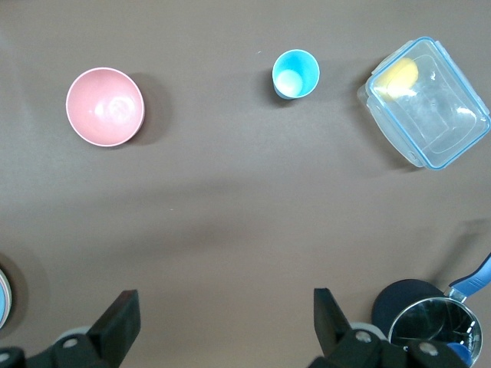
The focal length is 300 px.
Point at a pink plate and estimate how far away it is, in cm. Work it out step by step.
Position in the image: (104, 101)
Edges: (105, 67), (105, 146)
Apparent size = 146 - 67 = 79 px
True size: about 13.6 cm
Depth = focal length * true size / apparent size = 300 * 13.6 / 79 = 51.6 cm
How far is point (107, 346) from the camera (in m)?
0.12
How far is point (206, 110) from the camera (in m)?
0.56
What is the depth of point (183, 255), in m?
0.60
